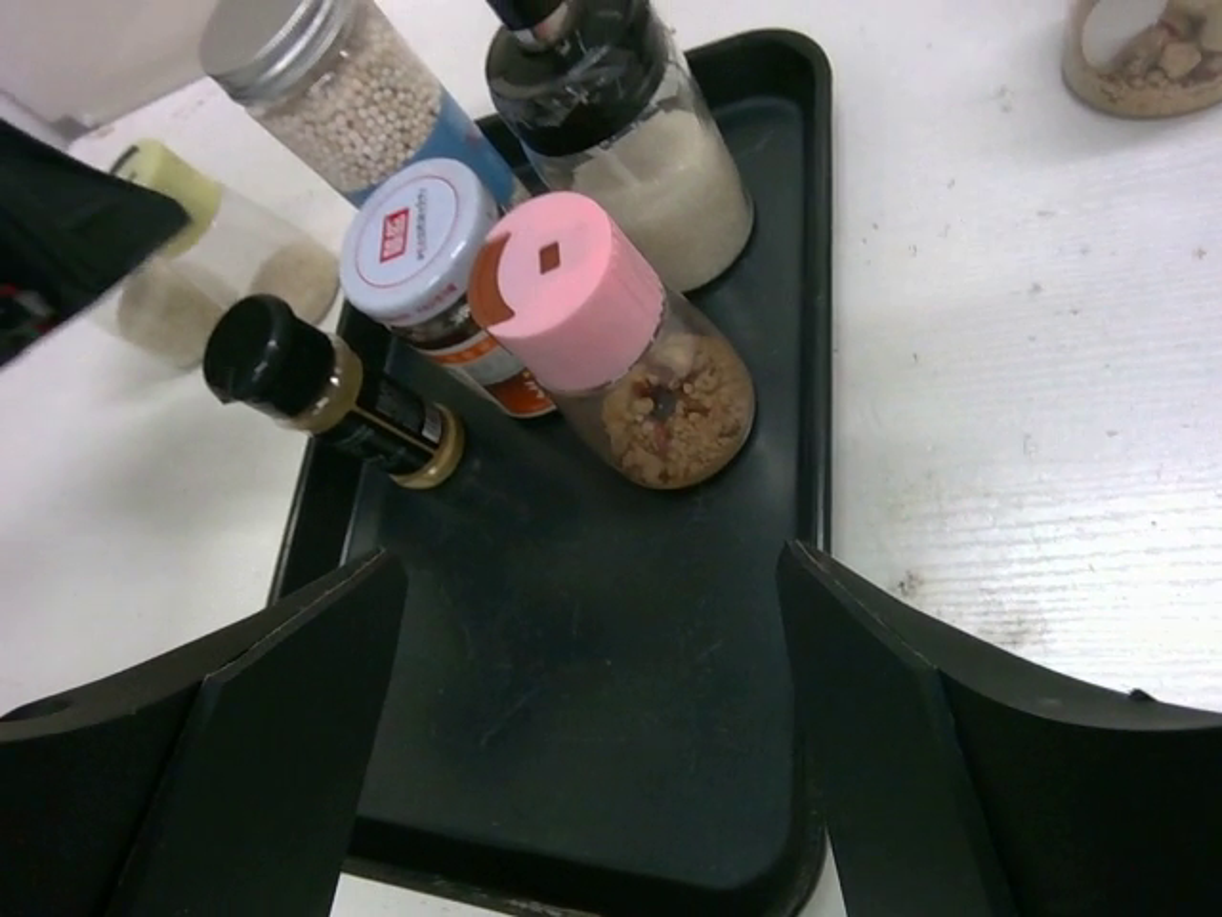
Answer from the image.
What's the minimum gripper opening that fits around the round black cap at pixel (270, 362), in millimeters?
Approximately 43 mm.
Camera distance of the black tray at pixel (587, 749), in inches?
Approximately 10.3 in.
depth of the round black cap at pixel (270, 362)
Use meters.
Approximately 0.252 m.
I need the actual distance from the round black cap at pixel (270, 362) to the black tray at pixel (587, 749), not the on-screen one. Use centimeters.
Approximately 17.2 cm.
